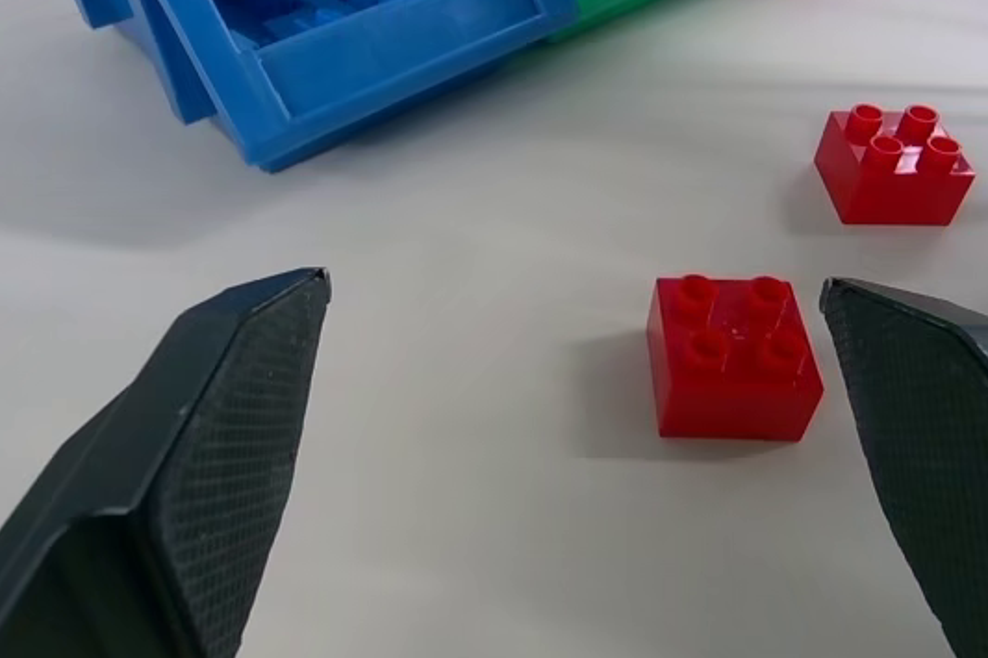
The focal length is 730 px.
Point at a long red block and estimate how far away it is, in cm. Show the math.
Location: (734, 369)
Edges: (733, 437), (736, 280)
Apparent span = √((736 - 733)² + (437 - 280)²) = 157 px
True span ≈ 3.6 cm
Depth = focal length · true span / apparent span = 730 · 3.6 / 157 = 16.7 cm
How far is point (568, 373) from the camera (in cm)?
17.2
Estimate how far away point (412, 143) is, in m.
0.24
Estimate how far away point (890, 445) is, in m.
0.09
